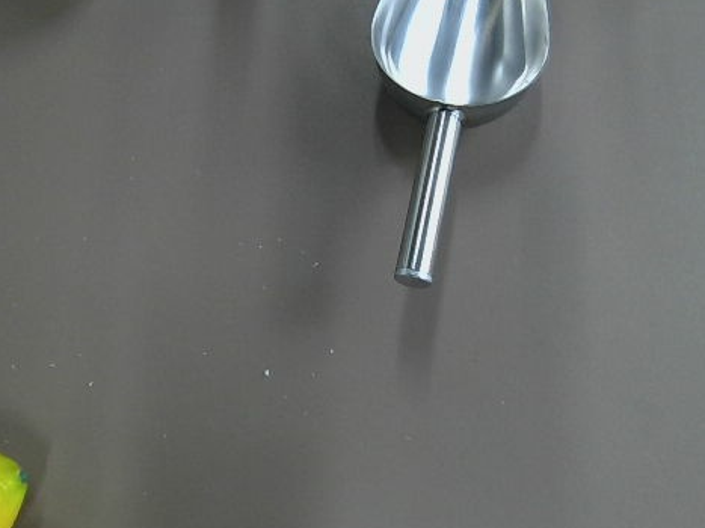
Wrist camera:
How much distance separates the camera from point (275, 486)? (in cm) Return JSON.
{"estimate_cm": 37.2}
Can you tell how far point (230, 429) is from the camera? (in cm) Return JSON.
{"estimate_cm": 37.9}
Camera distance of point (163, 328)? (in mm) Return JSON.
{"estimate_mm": 392}
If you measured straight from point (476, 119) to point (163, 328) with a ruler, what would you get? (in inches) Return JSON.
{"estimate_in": 8.1}
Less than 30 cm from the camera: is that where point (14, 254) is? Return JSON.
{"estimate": false}
